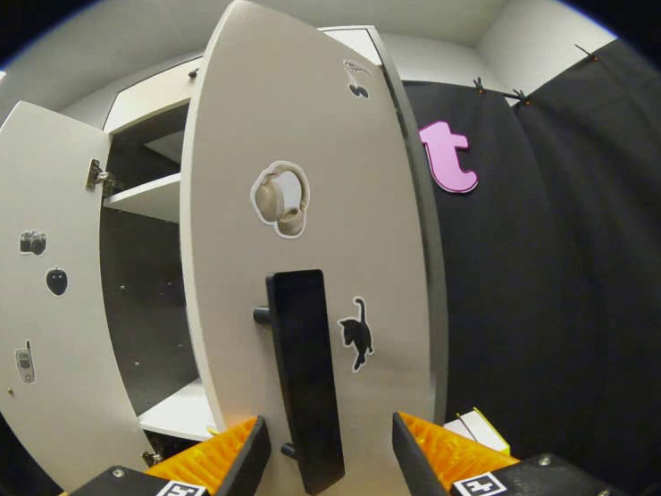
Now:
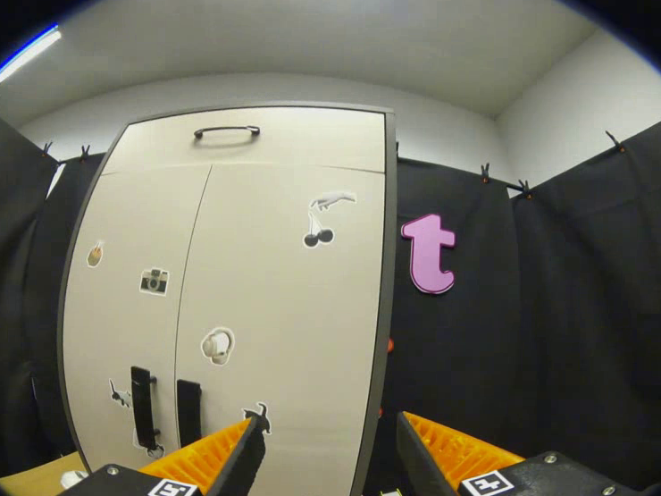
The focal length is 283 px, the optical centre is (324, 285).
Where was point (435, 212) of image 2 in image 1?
[441, 119]
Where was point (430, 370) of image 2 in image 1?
[481, 275]
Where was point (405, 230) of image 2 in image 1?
[420, 137]
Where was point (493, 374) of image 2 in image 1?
[542, 274]
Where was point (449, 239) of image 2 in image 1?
[462, 142]
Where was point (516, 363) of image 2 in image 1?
[561, 262]
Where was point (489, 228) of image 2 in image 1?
[498, 131]
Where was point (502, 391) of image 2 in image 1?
[555, 294]
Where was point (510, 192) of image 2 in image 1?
[508, 101]
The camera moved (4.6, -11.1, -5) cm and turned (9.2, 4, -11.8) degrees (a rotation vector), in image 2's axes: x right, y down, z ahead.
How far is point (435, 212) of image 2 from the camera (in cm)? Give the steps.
In image 1: (441, 119)
Lens distortion: too large to triangulate
Estimated depth ≈ 78.4 cm
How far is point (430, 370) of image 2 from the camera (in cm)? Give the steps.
In image 1: (481, 275)
Lens distortion: too large to triangulate
Estimated depth ≈ 69.6 cm
